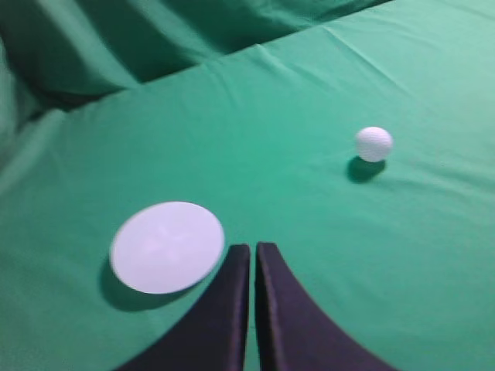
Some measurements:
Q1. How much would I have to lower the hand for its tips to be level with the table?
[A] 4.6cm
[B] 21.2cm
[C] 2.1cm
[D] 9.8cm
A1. B

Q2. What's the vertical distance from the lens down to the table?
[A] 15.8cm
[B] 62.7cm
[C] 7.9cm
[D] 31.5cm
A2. D

